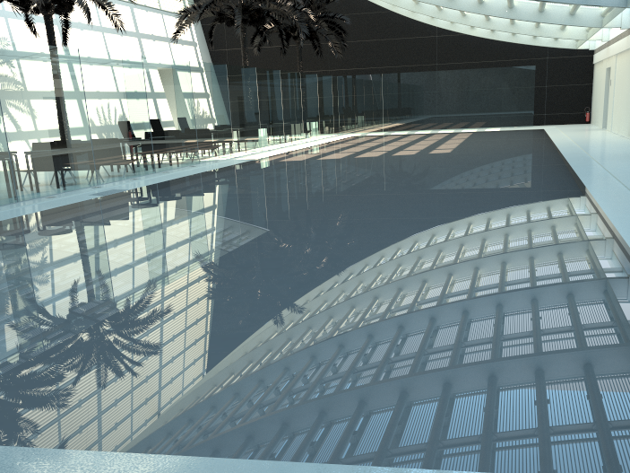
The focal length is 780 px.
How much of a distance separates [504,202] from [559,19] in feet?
54.7

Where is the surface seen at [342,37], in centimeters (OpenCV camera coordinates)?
(129, -883, 3768)

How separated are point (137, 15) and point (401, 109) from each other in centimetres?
1256

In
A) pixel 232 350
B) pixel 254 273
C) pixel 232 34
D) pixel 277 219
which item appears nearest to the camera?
pixel 232 350

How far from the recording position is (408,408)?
3.76 m

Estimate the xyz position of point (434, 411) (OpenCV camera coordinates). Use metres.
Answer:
(0.58, 0.84, 3.70)

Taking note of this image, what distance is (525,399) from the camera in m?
3.79

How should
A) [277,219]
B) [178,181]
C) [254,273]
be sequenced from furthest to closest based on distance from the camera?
1. [178,181]
2. [277,219]
3. [254,273]

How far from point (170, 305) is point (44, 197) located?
9.80 metres

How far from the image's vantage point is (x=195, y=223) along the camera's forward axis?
35.6 ft

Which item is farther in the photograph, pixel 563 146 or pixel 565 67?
pixel 565 67

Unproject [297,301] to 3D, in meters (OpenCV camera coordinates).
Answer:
(-0.14, 0.50, 6.11)

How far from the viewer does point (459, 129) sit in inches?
1514

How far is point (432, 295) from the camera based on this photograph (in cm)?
606

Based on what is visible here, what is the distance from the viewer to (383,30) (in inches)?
1572

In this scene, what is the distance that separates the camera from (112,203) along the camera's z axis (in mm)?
13859

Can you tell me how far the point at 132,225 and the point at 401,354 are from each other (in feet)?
23.0

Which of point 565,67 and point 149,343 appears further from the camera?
point 565,67

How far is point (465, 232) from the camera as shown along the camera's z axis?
29.3 ft

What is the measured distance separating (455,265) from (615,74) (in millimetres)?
24659

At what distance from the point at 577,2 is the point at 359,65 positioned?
68.3 ft

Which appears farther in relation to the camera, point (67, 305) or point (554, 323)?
point (67, 305)

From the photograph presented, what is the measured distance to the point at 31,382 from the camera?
4.47 m
